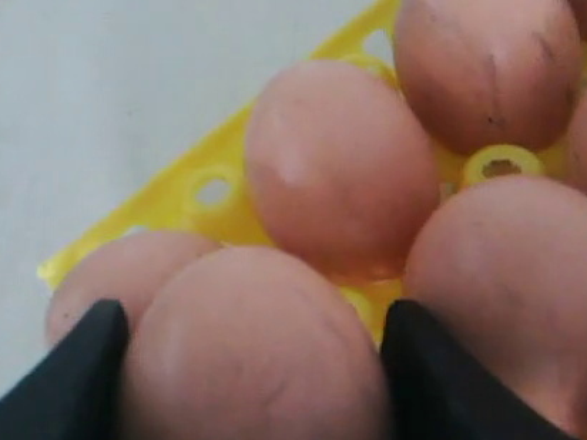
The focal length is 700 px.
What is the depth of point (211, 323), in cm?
9.2
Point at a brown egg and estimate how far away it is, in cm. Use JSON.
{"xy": [255, 427], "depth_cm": 8.5}
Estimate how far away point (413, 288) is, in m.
0.125
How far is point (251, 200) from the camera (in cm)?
16.1
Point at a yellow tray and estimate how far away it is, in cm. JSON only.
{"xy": [198, 194], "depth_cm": 17.9}
